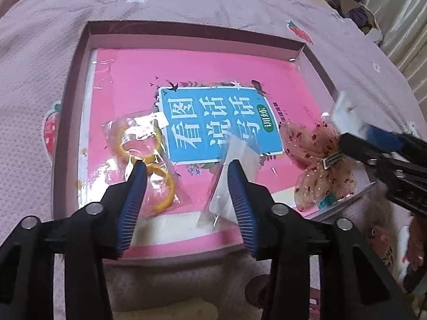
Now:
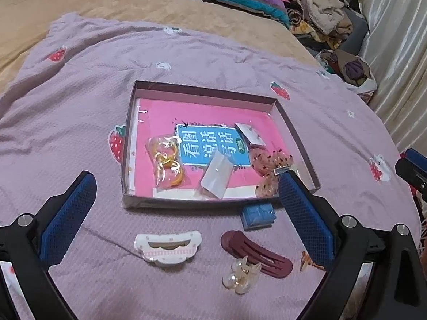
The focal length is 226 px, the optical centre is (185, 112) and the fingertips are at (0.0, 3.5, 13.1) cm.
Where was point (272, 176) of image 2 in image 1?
[321, 170]
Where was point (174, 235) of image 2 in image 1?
[168, 318]
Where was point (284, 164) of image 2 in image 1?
[335, 149]
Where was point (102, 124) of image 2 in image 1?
[36, 99]
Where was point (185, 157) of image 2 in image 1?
[177, 149]
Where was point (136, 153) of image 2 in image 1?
[89, 150]
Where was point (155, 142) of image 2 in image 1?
[120, 128]
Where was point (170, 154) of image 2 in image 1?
[148, 153]
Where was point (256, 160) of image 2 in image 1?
[293, 141]
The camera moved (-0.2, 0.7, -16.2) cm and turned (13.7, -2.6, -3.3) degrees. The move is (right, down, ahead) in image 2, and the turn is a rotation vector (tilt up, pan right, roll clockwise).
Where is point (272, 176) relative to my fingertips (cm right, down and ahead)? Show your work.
In image 1: (321, 170)
Lens distortion: too large to triangulate
Depth ≈ 32.1 cm
Right of the camera ≈ 13.5 cm
Down from the camera ≈ 9.8 cm
Offset = (right, down, depth) − fingertips = (13.5, 9.8, 32.1) − (0.0, 3.5, 13.1) = (13.5, 6.3, 19.0) cm
Between the fingers? no
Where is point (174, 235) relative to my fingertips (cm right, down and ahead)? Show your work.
In image 1: (168, 318)
Lens distortion: too large to triangulate
Depth ≈ 22.6 cm
Right of the camera ≈ -1.3 cm
Down from the camera ≈ 13.8 cm
Offset = (right, down, depth) − fingertips = (-1.3, 13.8, 22.6) − (0.0, 3.5, 13.1) = (-1.3, 10.3, 9.5) cm
Between the fingers? no
